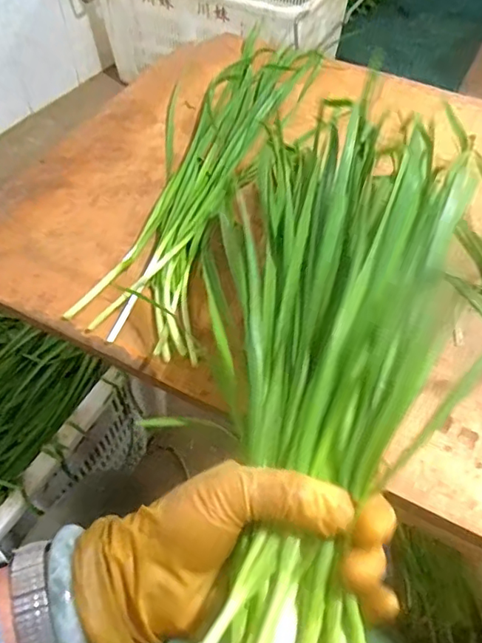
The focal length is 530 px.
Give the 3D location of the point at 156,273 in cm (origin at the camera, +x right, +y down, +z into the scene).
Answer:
(-6.5, -3.7, 41.3)

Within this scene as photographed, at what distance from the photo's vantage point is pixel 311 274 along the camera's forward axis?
302 mm

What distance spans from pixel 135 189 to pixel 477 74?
175.5 centimetres

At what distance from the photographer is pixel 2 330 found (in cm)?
73.1

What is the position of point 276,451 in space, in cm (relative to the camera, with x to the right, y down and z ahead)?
(1.7, 6.4, 26.0)

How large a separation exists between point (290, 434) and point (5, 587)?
0.486 ft

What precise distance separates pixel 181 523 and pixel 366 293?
15.1cm

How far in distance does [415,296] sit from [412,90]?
397mm

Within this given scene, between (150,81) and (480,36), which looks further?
(480,36)

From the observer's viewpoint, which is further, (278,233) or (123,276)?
(123,276)

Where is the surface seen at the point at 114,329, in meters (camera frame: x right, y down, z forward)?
(-0.093, 0.006, 0.392)

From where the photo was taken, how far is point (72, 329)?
393 mm

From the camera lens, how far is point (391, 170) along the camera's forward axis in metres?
0.336

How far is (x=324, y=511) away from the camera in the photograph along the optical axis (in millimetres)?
230

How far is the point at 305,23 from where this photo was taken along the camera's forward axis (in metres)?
1.333

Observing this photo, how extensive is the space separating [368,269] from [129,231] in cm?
23.4

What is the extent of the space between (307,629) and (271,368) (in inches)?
4.68

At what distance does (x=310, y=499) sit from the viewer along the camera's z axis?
0.756 feet

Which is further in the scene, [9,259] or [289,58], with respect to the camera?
[289,58]

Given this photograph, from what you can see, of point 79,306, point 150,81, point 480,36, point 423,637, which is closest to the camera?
point 79,306

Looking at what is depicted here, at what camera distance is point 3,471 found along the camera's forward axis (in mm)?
586

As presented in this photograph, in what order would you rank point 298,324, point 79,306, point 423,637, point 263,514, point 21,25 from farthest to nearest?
point 21,25, point 423,637, point 79,306, point 298,324, point 263,514

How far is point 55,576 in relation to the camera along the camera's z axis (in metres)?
0.243
